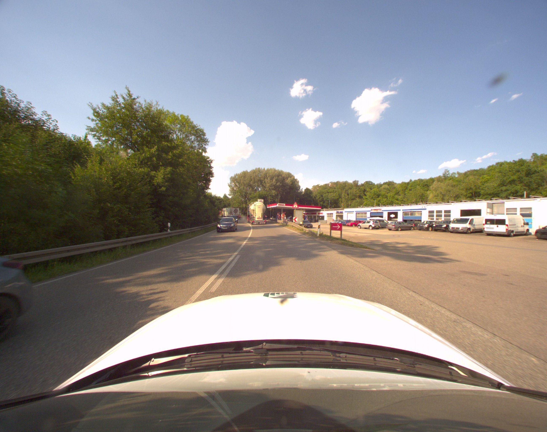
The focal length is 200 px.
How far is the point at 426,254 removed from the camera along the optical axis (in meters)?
11.1

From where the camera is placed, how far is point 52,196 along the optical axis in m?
7.50

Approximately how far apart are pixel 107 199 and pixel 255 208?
23.6 meters

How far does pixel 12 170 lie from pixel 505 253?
22907 millimetres

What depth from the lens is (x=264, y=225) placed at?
3245cm

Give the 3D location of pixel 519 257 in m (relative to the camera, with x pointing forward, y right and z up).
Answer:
(10.87, 12.88, -2.21)

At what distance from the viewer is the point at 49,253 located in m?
3.21

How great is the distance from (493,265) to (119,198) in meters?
17.8

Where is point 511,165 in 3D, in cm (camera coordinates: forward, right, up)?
(6340, 7245, 1520)

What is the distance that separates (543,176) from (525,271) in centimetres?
8551

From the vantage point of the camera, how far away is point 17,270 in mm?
2721

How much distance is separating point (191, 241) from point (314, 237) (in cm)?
809

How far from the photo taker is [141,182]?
474 inches

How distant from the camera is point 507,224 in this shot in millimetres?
22001

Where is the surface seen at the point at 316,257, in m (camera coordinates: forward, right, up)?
(7.43, 1.41, -1.52)

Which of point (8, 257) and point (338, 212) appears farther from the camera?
point (338, 212)

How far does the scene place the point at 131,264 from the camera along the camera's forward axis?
688 cm

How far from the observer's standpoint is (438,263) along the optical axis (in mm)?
7909

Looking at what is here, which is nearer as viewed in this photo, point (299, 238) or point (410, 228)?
point (299, 238)

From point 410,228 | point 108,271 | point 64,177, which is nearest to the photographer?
point 108,271

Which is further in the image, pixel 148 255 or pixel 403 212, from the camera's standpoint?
pixel 403 212

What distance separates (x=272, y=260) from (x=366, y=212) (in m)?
47.0

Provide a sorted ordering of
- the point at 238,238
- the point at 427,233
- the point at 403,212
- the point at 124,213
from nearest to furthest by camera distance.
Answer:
the point at 124,213, the point at 238,238, the point at 427,233, the point at 403,212
